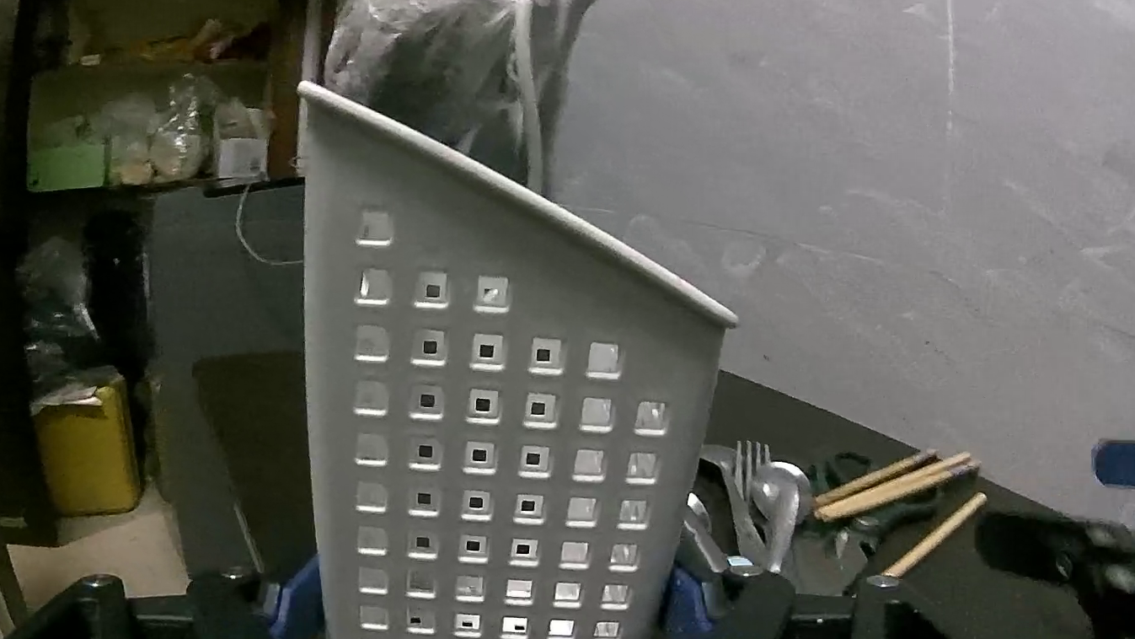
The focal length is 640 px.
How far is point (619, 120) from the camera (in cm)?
71.6
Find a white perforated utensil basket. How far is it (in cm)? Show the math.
Pixel: (510, 378)
Edge pixels: (308, 401), (711, 394)
Apparent size = √((711 − 308)² + (401 − 394)²) = 403 px
Physical size ≈ 6.7 cm
Depth = focal length × physical size / apparent size = 640 × 6.7 / 403 = 10.6 cm
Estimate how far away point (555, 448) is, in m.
0.104
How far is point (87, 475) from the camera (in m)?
1.406
